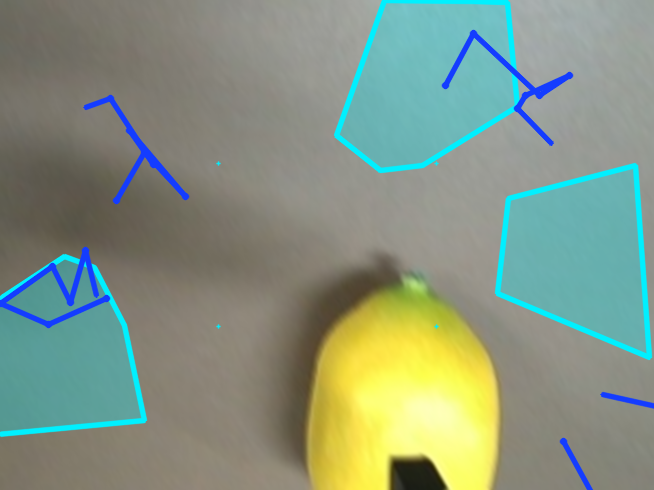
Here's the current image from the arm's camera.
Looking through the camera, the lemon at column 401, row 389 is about 26.0 centimetres away.
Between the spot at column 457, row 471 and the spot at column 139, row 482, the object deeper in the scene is the spot at column 139, row 482.
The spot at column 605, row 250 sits 30.9 centimetres from the camera.
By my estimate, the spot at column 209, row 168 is 28.7 centimetres from the camera.
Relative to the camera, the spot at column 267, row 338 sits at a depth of 30.8 centimetres.
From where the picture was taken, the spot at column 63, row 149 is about 28.0 centimetres away.
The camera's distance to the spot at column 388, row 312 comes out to 27.5 centimetres.
